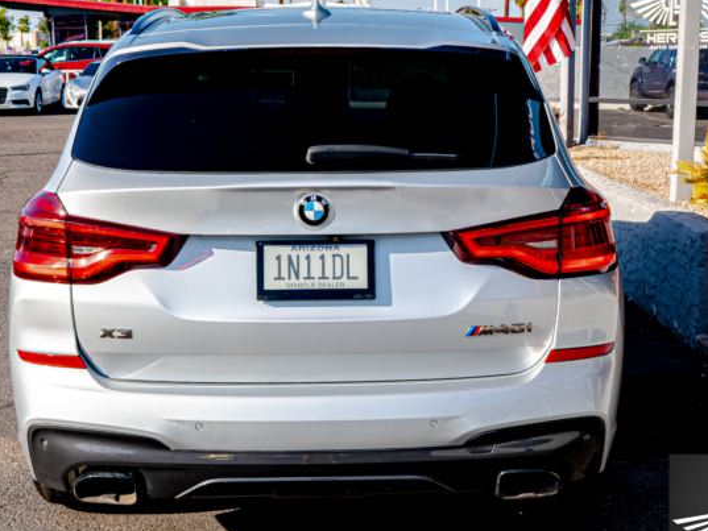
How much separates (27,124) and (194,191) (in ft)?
68.0

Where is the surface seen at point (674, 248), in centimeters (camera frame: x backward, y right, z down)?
(-577, 188, -10)

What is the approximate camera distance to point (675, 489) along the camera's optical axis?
3.22 meters

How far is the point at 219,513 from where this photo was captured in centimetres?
365

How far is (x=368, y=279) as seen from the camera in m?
2.72

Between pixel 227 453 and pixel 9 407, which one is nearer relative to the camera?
pixel 227 453

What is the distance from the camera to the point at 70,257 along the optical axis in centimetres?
277

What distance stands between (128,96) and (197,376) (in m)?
0.94

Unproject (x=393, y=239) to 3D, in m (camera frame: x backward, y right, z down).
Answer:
(-2.74, 0.11, -0.07)

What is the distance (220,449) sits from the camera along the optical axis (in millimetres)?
2737

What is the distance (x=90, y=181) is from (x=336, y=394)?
0.93m

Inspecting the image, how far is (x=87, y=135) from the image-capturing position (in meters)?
3.00

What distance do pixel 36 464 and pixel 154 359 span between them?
54 centimetres

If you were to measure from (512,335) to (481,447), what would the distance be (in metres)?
0.33

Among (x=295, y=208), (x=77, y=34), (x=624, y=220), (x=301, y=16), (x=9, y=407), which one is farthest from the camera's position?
(x=77, y=34)

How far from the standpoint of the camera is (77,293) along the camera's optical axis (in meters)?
2.77

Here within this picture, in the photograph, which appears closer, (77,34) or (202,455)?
(202,455)

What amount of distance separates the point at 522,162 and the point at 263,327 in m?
0.91

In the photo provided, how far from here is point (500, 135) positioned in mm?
2977

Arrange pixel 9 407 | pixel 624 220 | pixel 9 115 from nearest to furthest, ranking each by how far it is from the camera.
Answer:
pixel 9 407, pixel 624 220, pixel 9 115

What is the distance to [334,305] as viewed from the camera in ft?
8.92

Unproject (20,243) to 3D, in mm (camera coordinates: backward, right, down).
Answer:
(-2899, -985, -66)

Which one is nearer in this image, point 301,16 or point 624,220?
point 301,16
